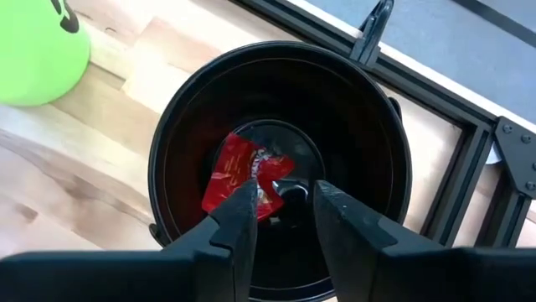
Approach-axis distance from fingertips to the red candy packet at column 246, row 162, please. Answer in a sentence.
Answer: Ignoring sideways offset, the red candy packet at column 246, row 162 is ahead of the fingertips along the gripper's axis by 0.129 m.
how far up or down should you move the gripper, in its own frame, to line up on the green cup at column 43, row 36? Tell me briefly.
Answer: Go 0.064 m up.
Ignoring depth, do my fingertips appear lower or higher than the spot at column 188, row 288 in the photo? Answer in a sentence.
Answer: The fingertips are higher in the photo.
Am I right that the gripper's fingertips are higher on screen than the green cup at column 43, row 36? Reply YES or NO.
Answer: NO.
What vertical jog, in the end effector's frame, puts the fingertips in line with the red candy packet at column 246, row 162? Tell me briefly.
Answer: Move 0.041 m down.
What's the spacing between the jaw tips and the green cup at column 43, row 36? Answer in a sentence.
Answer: The separation between the fingertips and the green cup at column 43, row 36 measures 0.223 m.
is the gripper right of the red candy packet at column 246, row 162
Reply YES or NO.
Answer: YES
